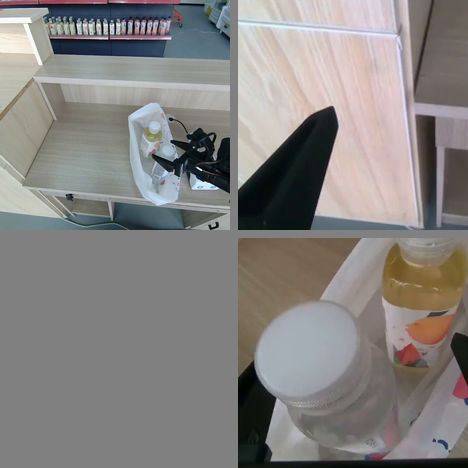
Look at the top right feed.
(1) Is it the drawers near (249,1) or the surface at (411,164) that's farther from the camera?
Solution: The surface at (411,164).
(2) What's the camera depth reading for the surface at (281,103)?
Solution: Approx. 575 mm.
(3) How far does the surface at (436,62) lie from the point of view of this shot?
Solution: Approx. 503 mm.
